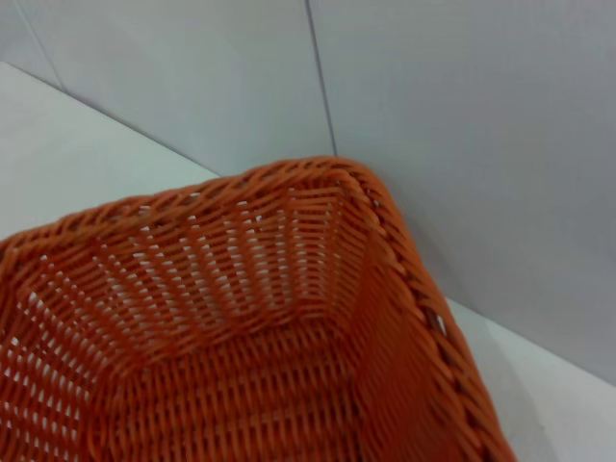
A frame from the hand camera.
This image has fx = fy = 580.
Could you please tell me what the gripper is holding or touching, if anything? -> No gripper is visible
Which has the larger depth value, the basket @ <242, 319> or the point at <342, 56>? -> Farther: the basket @ <242, 319>
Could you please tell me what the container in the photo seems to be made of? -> Woven wicker or wicker-like plastic
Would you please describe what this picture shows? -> An empty reddish-orange woven basket sits on a white surface in front of pale grey panels.
